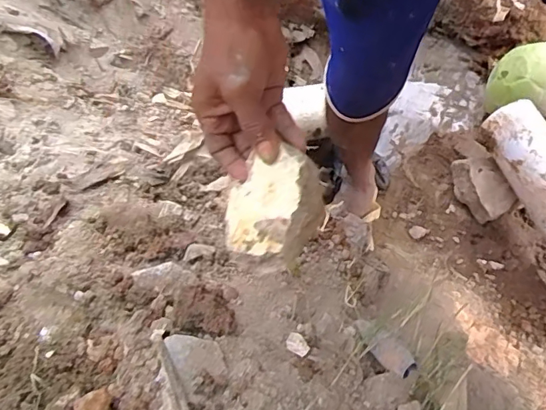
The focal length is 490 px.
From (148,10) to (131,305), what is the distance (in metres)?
0.64

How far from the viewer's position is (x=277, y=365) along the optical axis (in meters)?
0.45

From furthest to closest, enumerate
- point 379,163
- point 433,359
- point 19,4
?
point 379,163 > point 19,4 > point 433,359

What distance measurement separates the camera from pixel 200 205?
65.7cm

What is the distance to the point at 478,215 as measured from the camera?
105.0 cm

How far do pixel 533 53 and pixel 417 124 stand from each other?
0.935 feet

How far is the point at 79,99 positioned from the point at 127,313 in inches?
18.62

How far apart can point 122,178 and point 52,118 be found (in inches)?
7.70

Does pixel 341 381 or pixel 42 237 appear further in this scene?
pixel 42 237

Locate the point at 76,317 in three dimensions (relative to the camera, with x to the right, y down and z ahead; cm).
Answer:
(-18.5, 10.6, 46.0)

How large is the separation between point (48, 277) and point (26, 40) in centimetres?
48.9

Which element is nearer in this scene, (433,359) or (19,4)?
(433,359)

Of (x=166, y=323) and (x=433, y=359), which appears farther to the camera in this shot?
(x=433, y=359)

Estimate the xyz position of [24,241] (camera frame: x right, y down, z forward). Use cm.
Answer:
(-26.5, 3.9, 52.3)

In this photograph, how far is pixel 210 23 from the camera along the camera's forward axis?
1.254ft

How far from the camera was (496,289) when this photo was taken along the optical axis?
972 millimetres

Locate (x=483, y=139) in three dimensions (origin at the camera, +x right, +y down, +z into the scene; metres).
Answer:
(0.434, -0.136, 1.013)

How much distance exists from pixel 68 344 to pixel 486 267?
845 mm

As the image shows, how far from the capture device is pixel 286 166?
40.1 centimetres

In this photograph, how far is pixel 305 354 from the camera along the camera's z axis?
48.0 centimetres

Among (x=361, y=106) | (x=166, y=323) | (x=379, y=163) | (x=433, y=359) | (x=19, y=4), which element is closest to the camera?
(x=166, y=323)

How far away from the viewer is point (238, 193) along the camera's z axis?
41.5 cm

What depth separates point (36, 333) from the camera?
1.455 ft
